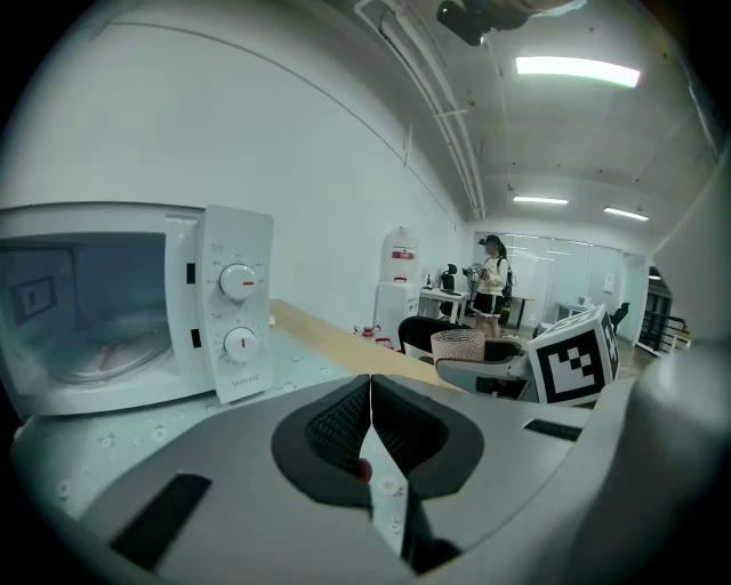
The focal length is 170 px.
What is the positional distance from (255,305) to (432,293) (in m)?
2.060

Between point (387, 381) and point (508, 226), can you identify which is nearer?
point (387, 381)

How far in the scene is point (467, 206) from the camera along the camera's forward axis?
4.245 meters

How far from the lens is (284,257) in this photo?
833mm

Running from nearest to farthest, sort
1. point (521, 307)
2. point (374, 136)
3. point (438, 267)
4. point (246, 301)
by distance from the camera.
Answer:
1. point (246, 301)
2. point (374, 136)
3. point (438, 267)
4. point (521, 307)

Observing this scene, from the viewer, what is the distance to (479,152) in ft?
8.781

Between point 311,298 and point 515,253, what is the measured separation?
5.398 meters

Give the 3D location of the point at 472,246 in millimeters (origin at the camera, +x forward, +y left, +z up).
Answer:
(4477, -3061, 1315)

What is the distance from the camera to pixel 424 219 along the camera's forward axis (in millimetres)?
2127

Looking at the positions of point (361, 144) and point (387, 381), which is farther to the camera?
point (361, 144)

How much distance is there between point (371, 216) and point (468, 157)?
6.819 feet

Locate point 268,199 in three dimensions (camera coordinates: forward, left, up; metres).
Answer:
(0.707, 0.469, 0.443)

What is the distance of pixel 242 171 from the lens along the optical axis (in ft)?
1.898

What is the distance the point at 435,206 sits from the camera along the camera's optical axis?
94.07 inches

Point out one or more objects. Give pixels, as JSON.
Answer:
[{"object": "white microwave", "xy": [127, 310]}]

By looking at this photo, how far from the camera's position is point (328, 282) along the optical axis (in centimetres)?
108.2

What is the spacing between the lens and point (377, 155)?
4.075ft

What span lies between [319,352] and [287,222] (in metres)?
0.719
